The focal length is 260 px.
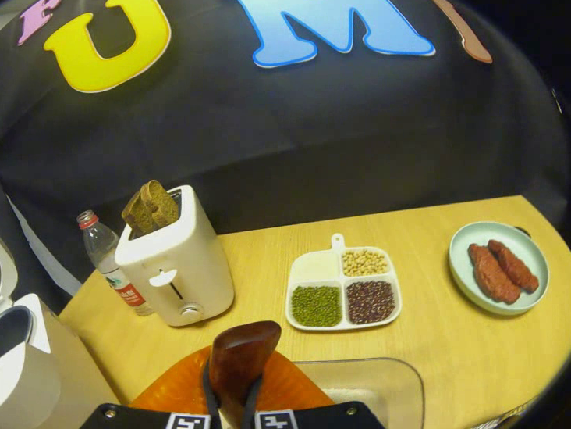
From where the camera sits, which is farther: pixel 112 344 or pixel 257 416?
pixel 112 344

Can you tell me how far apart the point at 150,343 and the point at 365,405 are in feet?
1.21

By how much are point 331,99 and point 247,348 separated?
1.472ft

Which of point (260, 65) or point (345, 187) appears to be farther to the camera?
point (345, 187)

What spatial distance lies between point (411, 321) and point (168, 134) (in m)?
0.54

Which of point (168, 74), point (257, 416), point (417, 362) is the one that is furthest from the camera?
point (168, 74)

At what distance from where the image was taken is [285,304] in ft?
1.12

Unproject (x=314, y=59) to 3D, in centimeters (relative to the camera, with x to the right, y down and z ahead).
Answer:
(7.0, -31.1, 37.0)

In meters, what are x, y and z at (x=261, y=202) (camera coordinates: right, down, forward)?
(-0.047, -0.027, 0.510)

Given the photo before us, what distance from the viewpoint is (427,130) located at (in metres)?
0.42

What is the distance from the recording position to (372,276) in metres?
0.34

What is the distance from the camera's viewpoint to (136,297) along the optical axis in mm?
327

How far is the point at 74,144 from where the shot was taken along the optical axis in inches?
16.55

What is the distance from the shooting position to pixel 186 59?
1.197 ft

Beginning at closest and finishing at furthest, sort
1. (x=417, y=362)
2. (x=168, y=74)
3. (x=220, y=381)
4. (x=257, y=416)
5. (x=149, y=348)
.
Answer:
(x=257, y=416), (x=220, y=381), (x=417, y=362), (x=149, y=348), (x=168, y=74)

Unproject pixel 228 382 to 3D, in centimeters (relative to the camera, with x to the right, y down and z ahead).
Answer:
(-1.9, 7.8, 8.0)

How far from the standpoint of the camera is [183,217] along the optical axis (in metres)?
0.30

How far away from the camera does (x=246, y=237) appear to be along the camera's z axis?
522mm

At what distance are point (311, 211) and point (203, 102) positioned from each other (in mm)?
319

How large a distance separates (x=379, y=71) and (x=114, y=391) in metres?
0.74

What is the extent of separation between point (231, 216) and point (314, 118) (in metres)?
0.28

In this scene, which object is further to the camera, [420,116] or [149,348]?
[420,116]

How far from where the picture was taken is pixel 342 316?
0.954 ft
